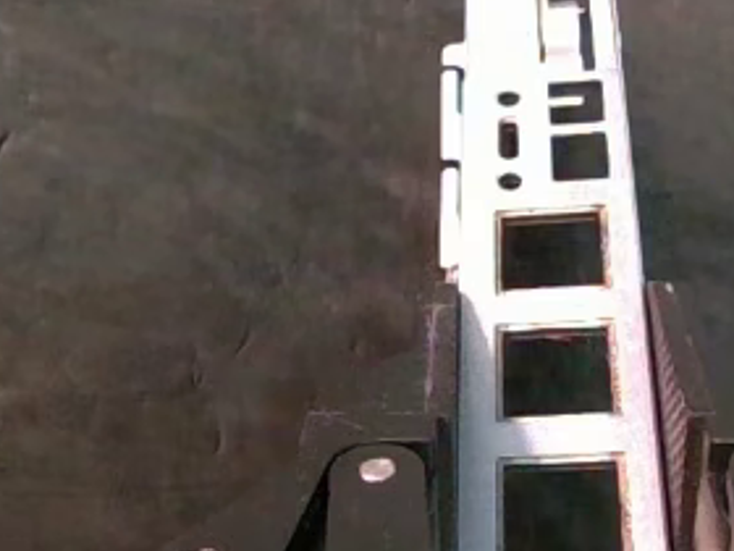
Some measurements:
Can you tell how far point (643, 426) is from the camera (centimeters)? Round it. 15 cm
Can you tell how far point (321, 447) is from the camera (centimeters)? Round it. 13 cm
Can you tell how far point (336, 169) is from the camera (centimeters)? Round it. 22 cm
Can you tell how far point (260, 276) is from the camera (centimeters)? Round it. 20 cm
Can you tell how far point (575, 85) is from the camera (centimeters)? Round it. 19 cm
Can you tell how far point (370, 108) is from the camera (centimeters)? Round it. 23 cm
